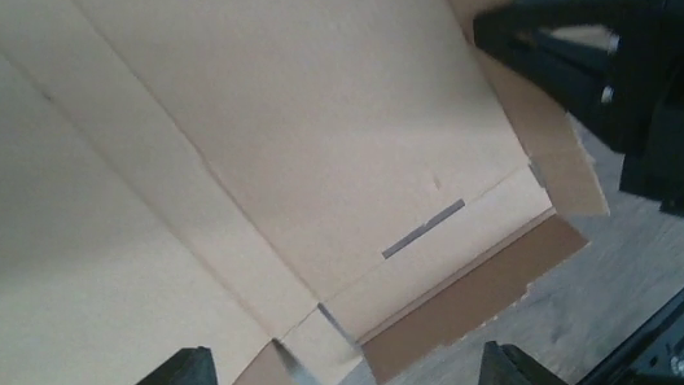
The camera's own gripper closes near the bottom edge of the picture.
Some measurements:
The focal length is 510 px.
the 3d offset from hand to the box located at x=229, y=49 in hand frame
In cm, please.
Answer: 5.0 centimeters left, 3.5 centimeters up and 15.0 centimeters forward
